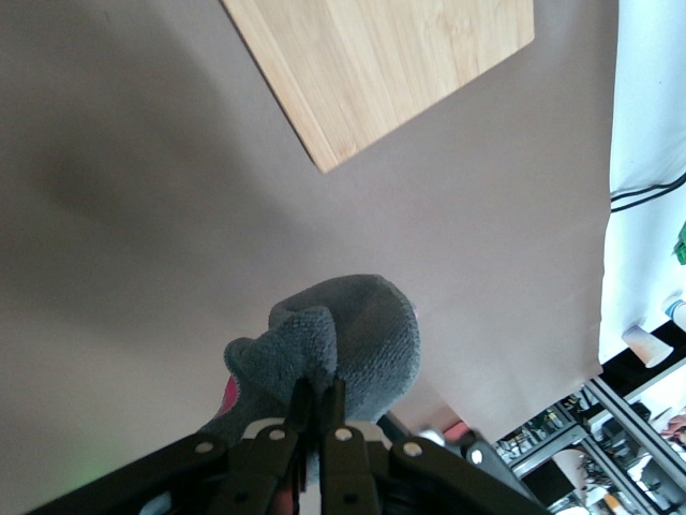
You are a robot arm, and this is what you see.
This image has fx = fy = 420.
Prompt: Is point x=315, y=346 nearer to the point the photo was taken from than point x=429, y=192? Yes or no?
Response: Yes.

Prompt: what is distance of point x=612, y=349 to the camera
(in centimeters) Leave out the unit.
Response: 104.2

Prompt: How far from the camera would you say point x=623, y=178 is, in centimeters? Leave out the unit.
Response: 61.3

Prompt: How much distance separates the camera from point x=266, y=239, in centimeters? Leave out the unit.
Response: 41.9

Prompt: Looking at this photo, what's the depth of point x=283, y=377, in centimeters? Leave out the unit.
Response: 15.8

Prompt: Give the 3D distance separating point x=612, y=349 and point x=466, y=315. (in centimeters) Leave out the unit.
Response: 62.8

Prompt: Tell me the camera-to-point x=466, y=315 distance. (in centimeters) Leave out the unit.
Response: 66.2

